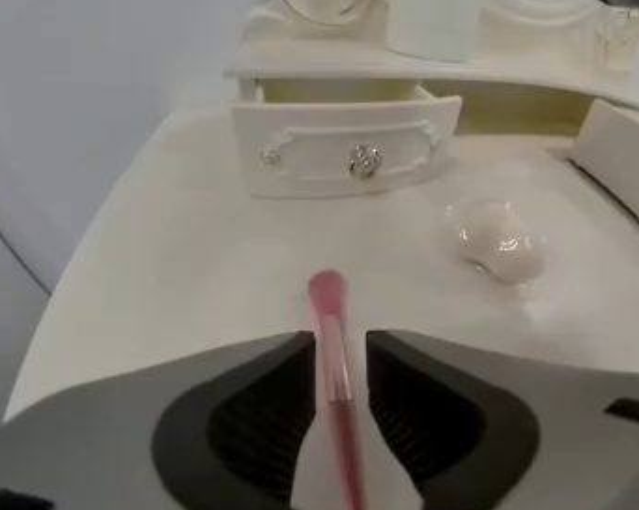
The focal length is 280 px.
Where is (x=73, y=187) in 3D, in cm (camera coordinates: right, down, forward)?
(-42.9, -9.7, 39.0)

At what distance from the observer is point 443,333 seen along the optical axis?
0.147m

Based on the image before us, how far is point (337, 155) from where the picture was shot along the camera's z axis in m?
0.182

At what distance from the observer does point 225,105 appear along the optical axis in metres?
0.340

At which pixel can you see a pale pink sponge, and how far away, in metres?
(497, 243), 0.154 metres

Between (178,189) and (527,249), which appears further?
(178,189)

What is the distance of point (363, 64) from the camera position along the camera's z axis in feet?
0.630

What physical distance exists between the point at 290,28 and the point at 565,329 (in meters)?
0.365

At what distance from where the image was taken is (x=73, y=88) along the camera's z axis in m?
0.270

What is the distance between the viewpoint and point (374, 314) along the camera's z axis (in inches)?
6.14

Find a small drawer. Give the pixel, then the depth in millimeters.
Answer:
[346, 141], 175 millimeters

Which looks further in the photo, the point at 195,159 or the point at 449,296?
the point at 195,159

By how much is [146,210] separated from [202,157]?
0.082 m

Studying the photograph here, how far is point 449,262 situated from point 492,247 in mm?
30

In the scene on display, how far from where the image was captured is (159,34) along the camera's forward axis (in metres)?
0.248

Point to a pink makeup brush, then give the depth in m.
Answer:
(339, 406), 0.139 m

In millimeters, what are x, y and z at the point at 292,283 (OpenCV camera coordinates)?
(-16, 17, 169)

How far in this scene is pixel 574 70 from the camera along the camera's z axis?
30.1 cm

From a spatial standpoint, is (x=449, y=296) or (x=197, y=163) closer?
(x=449, y=296)

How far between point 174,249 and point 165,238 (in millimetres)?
15
